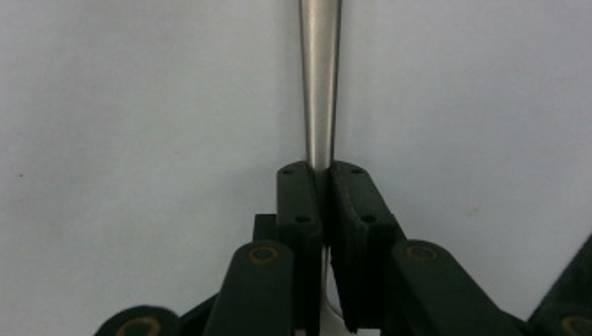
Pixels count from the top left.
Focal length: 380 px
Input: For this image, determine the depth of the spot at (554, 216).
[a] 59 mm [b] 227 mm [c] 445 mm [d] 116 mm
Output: [d] 116 mm
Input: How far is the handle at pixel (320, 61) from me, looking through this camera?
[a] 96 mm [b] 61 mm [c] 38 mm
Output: [a] 96 mm
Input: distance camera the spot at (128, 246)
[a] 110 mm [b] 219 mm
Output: [a] 110 mm
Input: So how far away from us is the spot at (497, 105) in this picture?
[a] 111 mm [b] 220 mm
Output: [a] 111 mm
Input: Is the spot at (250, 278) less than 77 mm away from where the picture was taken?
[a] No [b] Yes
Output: [b] Yes
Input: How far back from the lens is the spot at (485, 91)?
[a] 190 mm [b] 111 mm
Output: [b] 111 mm
